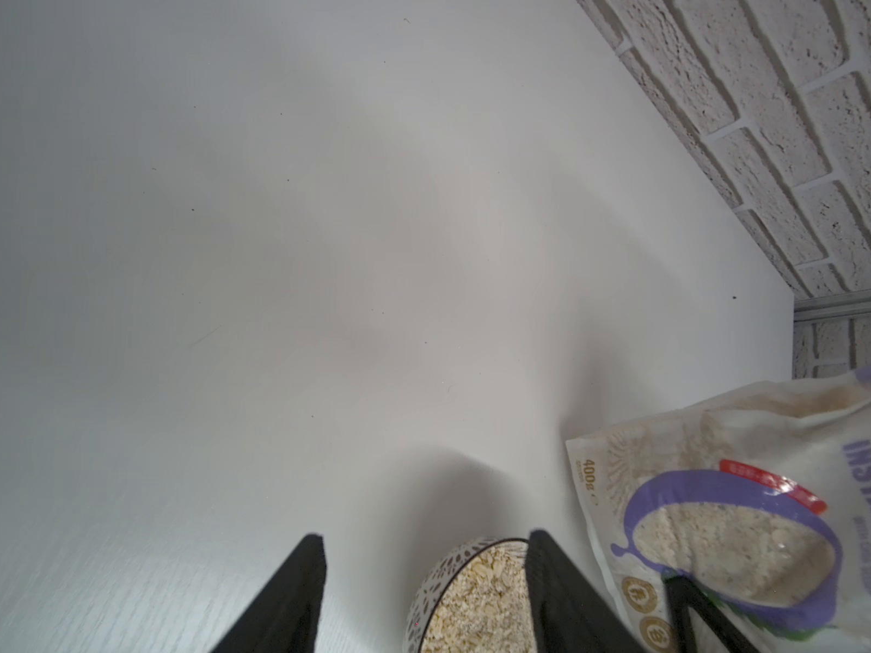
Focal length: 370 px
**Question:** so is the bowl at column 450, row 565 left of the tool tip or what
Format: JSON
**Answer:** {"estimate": false}

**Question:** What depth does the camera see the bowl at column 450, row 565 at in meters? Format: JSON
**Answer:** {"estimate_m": 0.20}

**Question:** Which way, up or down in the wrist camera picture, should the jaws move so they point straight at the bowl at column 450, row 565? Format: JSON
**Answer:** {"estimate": "down"}

